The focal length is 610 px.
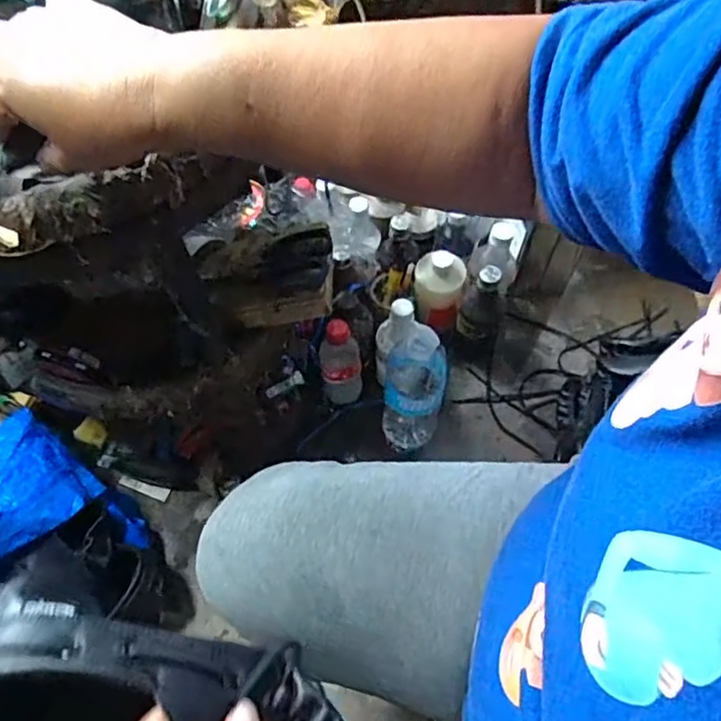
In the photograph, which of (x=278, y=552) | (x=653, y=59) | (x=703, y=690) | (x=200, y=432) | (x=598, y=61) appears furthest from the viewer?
(x=200, y=432)

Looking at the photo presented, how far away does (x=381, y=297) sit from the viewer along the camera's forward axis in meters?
0.895

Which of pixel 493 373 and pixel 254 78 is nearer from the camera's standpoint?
pixel 254 78

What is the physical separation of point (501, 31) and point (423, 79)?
0.045 meters

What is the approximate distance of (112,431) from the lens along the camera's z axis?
32.50 inches

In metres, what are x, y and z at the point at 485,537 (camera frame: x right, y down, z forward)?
(0.082, 0.117, 0.403)

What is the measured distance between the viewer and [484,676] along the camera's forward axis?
0.955ft

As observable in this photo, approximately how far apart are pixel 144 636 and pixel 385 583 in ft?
0.536

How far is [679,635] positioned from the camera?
189 mm

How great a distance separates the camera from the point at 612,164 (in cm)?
24.7

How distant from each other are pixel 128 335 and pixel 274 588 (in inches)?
15.37

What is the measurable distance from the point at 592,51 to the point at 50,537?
72.0 centimetres

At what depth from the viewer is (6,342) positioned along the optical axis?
66.3 centimetres

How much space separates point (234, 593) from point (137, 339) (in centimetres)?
36.6

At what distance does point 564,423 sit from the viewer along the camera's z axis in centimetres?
85.1

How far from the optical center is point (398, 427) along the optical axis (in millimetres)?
894

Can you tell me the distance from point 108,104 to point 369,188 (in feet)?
0.450

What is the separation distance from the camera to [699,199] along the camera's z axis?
8.62 inches

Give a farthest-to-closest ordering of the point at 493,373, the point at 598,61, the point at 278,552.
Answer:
the point at 493,373, the point at 278,552, the point at 598,61

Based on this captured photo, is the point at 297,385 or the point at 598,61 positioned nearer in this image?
the point at 598,61

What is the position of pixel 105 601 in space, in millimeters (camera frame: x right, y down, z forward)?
(-298, 281, 698)

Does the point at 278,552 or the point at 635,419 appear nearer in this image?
the point at 635,419

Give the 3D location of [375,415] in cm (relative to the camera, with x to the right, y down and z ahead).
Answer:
(2.2, 8.3, 90.8)
